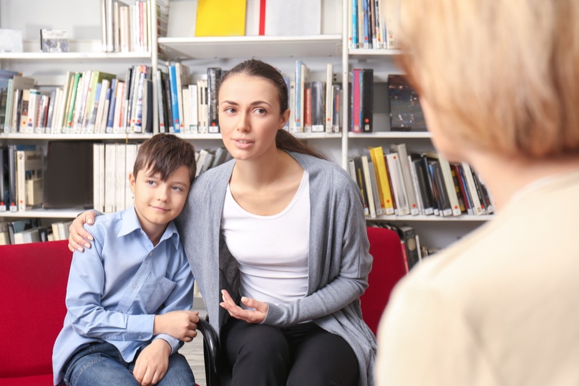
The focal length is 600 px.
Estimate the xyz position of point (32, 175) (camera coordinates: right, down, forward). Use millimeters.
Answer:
(-1429, -99, 3308)

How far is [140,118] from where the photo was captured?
308 centimetres

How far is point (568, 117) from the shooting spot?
1.40 ft

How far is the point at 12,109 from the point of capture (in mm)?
3170

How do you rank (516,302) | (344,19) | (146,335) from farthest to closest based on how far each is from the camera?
1. (344,19)
2. (146,335)
3. (516,302)

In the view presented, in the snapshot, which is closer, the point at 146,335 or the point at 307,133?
the point at 146,335

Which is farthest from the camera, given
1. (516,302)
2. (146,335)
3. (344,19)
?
(344,19)

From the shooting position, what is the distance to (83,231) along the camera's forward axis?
5.34ft

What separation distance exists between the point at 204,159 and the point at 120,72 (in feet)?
2.75

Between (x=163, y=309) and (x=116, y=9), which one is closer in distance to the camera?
(x=163, y=309)

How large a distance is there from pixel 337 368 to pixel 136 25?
2.32 meters

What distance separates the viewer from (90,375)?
4.69ft

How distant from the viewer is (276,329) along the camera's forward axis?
152 cm

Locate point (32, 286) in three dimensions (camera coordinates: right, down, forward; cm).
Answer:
(-71, 26, 164)

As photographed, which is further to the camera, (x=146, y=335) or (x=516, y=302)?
(x=146, y=335)

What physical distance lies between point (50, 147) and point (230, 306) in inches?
86.9

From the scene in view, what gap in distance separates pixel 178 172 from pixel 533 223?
52.7 inches

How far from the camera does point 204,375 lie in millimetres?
2705

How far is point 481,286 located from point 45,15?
3624mm

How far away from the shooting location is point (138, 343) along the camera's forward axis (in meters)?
1.55

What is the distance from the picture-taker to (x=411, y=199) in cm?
310

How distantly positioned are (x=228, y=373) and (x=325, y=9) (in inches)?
89.0

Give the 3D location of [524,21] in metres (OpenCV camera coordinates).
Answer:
(0.16, -0.12, 0.42)
